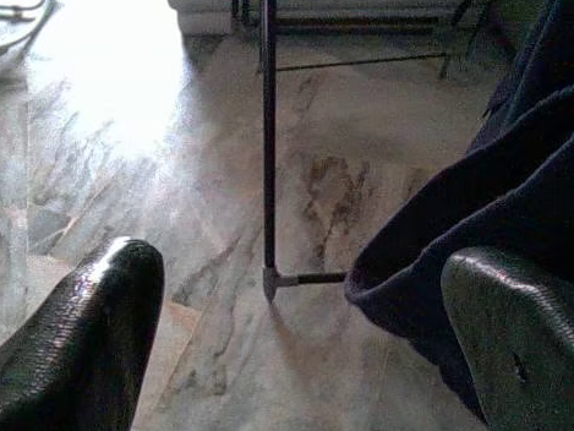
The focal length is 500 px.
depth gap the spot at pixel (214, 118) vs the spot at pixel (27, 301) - 12 inches
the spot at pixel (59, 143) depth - 41 inches
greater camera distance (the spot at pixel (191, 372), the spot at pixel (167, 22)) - The spot at pixel (167, 22)
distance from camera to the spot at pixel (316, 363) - 30 inches
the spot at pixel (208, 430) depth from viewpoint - 27 inches
